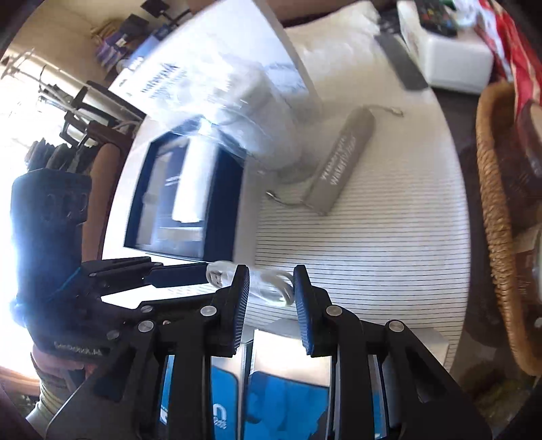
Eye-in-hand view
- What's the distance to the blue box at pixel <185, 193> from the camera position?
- 0.247 meters
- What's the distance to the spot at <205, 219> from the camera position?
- 0.204 meters
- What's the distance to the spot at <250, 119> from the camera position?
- 0.167 meters
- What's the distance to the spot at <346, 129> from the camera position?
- 0.228 meters
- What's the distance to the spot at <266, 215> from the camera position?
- 0.271 meters
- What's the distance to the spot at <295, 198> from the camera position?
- 0.258 meters
